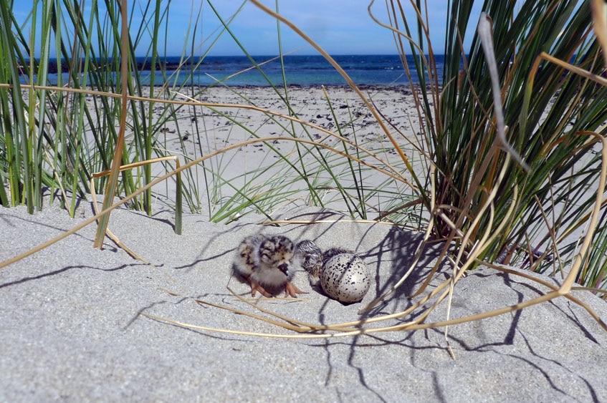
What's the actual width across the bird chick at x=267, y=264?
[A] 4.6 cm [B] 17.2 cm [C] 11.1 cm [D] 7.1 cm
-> [A] 4.6 cm
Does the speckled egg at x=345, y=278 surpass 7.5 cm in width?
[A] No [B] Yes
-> [A] No
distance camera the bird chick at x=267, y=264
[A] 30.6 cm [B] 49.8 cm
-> [B] 49.8 cm
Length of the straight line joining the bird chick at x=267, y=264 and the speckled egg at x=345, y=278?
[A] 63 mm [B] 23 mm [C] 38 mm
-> [A] 63 mm
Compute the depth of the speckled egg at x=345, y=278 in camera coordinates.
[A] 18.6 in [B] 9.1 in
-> [A] 18.6 in
